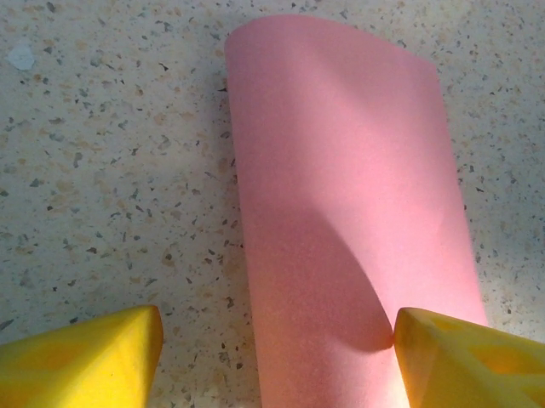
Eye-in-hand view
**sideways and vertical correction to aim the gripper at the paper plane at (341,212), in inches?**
0.7 inches right / 1.2 inches up

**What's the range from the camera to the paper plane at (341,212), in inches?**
3.6 inches

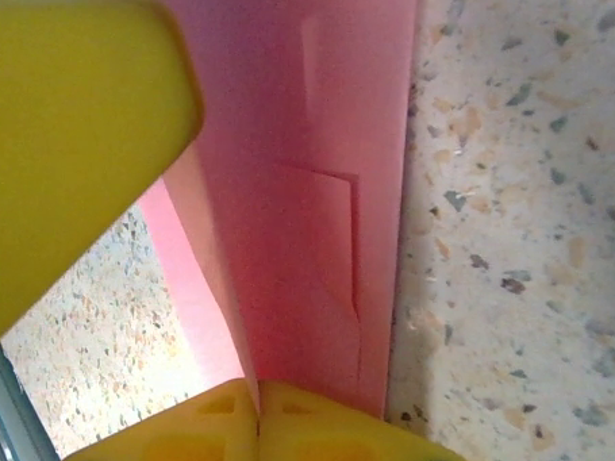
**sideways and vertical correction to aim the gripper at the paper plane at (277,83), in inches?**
0.1 inches right / 2.1 inches up

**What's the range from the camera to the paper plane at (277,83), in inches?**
3.4 inches

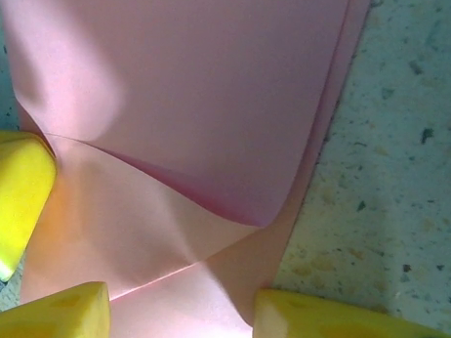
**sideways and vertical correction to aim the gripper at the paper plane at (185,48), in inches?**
0.0 inches right / 2.2 inches up

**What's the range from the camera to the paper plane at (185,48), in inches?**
3.5 inches

